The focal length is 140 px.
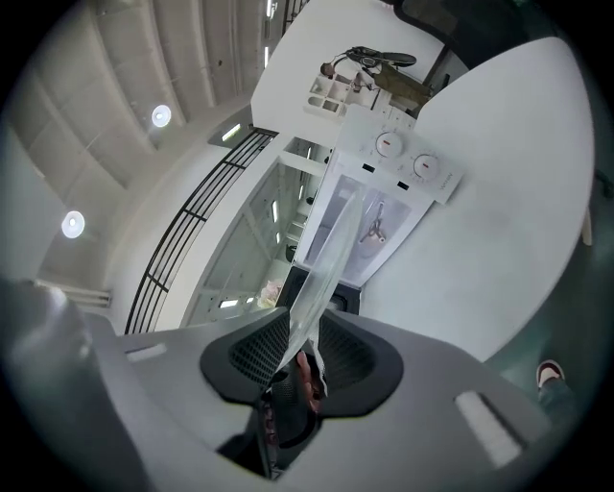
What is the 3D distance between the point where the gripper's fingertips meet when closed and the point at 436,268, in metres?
0.264

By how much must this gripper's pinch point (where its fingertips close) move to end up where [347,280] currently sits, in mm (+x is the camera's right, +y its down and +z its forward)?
(128, 60, 331)

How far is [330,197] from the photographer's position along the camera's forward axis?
289 mm

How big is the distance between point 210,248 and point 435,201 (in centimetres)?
268.7

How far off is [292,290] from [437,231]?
0.372 m

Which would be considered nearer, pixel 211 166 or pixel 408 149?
pixel 408 149

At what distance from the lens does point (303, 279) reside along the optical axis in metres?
0.412

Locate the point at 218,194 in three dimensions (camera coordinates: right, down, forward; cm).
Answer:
(-176.0, -95.5, 248.0)

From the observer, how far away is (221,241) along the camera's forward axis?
7.328 ft

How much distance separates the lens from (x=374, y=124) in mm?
169

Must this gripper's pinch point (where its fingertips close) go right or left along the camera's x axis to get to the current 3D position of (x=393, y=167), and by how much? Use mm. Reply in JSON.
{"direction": "right", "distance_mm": 145}

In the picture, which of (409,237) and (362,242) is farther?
(362,242)

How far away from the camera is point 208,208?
7.826ft

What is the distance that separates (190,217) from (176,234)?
41.7cm

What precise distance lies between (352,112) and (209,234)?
266.0 centimetres

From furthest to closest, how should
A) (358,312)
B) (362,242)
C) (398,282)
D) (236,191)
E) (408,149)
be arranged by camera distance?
(236,191), (362,242), (358,312), (398,282), (408,149)

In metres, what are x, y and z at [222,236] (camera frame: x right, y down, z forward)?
(-1.446, -0.115, 2.213)

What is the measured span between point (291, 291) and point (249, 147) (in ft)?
11.965

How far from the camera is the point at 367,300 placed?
1.329 feet

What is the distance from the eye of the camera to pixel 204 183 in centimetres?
241.7

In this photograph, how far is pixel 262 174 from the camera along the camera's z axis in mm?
2550

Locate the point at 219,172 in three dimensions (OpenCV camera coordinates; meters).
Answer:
(-1.848, -1.469, 2.545)

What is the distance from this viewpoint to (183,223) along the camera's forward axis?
2.187 meters

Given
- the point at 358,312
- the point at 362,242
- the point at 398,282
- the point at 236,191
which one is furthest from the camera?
the point at 236,191

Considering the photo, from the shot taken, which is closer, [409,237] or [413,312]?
[413,312]

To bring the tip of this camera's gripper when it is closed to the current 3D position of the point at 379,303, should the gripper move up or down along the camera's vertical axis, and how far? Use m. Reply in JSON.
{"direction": "down", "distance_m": 0.105}
